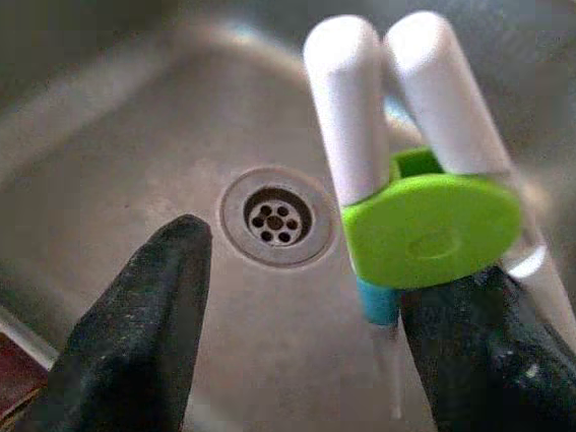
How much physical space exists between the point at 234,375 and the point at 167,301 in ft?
0.632

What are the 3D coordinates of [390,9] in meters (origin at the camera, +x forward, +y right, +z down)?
(0.299, 0.075, -0.152)

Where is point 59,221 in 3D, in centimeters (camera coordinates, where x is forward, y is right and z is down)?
(26.5, -15.0, 0.3)

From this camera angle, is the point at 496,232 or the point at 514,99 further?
the point at 514,99

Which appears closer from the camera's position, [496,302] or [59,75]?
[496,302]

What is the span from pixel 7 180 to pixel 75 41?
0.108 meters

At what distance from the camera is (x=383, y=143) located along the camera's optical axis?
63mm

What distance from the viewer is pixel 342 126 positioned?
6.2 centimetres

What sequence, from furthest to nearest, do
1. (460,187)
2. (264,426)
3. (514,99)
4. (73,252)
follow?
(514,99)
(73,252)
(264,426)
(460,187)

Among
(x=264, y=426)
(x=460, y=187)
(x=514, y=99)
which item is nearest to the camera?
(x=460, y=187)

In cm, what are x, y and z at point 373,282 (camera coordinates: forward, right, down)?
(7.5, 1.5, 1.2)

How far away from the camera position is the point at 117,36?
312 mm

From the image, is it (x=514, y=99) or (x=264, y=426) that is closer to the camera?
(x=264, y=426)

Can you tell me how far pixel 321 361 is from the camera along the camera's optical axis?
0.253m

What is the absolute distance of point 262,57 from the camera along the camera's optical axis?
0.367m

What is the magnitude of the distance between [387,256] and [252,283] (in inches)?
8.25

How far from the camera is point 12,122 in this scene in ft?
0.889

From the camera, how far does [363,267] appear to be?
73 millimetres

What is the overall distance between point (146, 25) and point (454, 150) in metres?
0.335

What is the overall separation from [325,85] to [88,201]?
0.258 metres

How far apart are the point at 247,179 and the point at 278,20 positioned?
5.91 inches

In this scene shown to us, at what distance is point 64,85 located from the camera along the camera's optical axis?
289mm

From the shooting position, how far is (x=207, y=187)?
302 mm
